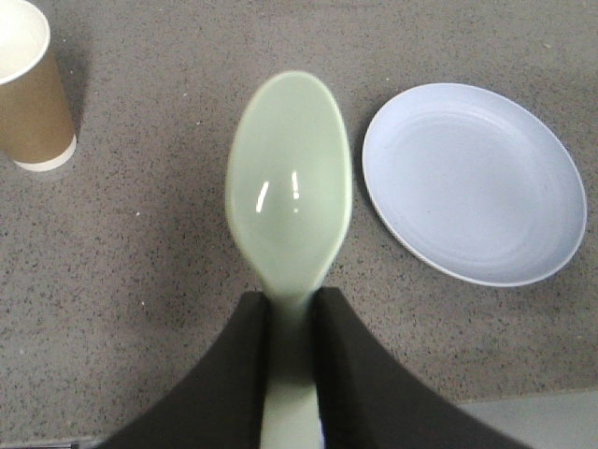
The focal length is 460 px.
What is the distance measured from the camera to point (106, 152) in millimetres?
436

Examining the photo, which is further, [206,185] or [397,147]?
[397,147]

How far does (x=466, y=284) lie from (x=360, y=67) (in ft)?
0.87

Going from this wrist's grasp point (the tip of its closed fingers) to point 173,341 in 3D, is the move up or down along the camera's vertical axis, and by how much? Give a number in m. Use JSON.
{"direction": "down", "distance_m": 0.077}

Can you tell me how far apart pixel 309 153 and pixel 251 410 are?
0.07 meters

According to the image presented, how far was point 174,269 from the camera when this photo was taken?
1.284ft

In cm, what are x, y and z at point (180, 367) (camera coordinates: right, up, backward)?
(-8.3, -12.4, -35.7)

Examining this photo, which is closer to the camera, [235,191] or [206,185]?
[235,191]

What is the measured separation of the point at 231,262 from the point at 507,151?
12.19 inches

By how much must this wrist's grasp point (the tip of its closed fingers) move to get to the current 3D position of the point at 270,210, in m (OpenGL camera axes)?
(-0.005, 0.029, -0.001)

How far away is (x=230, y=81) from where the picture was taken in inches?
19.50

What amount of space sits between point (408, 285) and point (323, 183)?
31.3 centimetres

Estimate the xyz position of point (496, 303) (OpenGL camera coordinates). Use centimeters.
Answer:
(18.5, -8.7, -41.6)

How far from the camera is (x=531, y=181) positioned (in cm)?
47.5

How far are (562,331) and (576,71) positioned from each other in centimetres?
33.9

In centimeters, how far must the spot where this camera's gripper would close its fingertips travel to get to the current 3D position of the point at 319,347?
1.8

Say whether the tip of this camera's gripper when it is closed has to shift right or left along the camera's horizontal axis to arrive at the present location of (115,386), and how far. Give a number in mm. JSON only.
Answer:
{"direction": "left", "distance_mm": 129}

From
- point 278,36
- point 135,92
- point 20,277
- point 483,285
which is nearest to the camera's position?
point 20,277

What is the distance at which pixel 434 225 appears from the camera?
43.9cm

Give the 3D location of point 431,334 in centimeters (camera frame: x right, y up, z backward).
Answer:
(12.1, -10.9, -39.5)

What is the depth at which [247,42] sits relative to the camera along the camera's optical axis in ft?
1.72

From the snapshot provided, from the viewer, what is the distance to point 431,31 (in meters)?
0.57

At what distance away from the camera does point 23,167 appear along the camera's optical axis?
420 mm

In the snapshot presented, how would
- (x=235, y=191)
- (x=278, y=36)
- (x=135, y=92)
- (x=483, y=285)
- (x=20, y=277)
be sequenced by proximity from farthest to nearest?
(x=278, y=36) > (x=135, y=92) > (x=483, y=285) > (x=20, y=277) > (x=235, y=191)

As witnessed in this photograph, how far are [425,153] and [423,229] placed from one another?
0.09 meters

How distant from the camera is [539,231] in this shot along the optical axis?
451 millimetres
